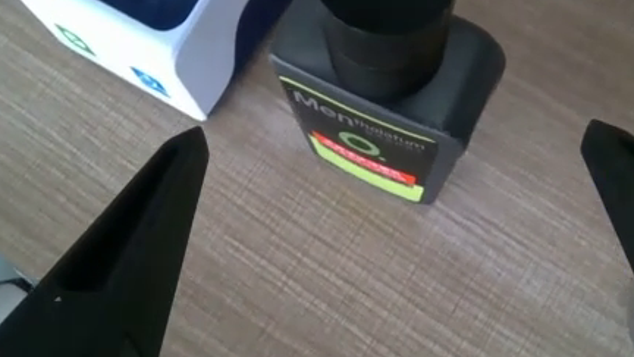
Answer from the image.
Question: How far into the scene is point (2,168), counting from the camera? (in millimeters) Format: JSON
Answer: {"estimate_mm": 254}

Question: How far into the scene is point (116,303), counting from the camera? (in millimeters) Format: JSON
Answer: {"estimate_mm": 78}

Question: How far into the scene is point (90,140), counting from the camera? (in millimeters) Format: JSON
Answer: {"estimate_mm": 252}

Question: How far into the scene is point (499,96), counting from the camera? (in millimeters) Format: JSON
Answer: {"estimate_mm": 235}

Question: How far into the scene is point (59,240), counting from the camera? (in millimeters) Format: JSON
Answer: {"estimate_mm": 242}

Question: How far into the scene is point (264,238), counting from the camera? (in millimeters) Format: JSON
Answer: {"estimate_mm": 230}

